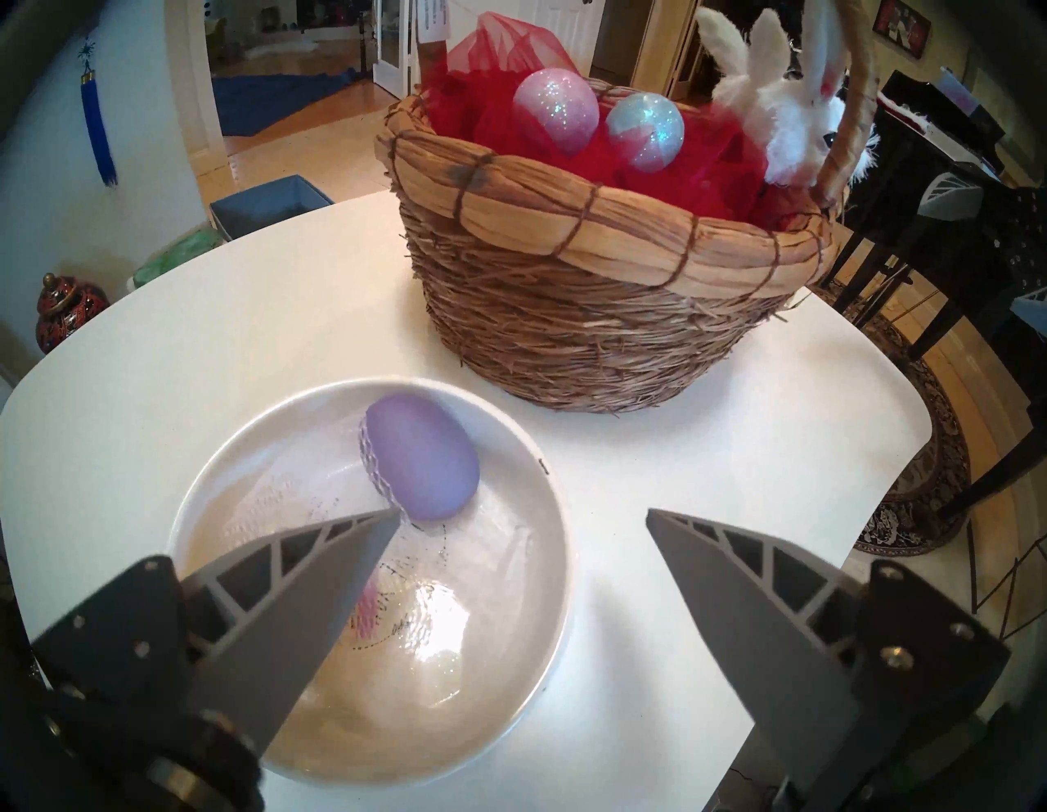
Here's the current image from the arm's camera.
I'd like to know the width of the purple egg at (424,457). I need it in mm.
53 millimeters
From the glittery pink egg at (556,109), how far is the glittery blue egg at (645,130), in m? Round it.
0.05 meters
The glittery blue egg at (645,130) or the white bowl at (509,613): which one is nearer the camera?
the white bowl
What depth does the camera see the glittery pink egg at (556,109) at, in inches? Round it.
6 inches
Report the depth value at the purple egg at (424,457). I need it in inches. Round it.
6 inches
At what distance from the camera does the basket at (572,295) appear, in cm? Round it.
15 centimeters
